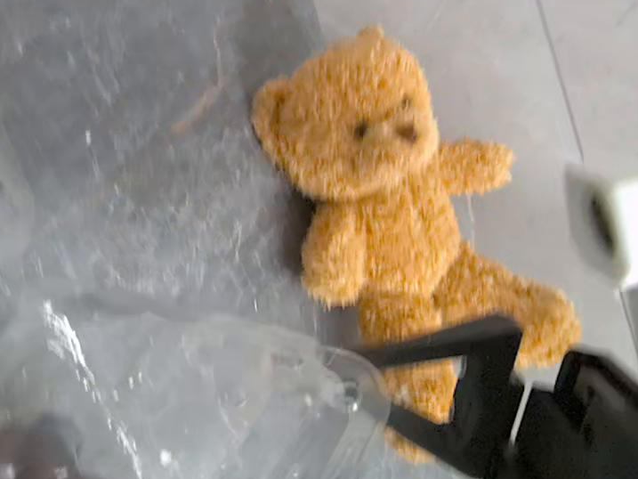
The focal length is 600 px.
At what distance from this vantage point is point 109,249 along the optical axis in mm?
316

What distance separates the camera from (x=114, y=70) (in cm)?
34.5

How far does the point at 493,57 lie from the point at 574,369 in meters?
0.455

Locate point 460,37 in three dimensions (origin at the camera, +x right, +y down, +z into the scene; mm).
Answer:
(128, -187, 648)

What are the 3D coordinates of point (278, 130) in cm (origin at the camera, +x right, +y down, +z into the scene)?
(-3.6, -8.0, 47.4)

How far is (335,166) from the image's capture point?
1.534ft

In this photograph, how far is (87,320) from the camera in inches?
11.57

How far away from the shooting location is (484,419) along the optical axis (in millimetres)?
259

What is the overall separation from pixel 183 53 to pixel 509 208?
0.394 m

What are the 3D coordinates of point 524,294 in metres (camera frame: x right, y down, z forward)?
(0.154, 0.041, 0.547)

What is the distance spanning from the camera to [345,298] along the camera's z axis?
0.467 meters

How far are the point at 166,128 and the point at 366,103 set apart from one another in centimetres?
15.4

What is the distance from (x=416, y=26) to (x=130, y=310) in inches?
17.98

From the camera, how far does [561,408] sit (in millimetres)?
241

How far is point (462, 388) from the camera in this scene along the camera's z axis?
0.264m

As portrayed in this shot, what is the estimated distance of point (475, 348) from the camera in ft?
0.848
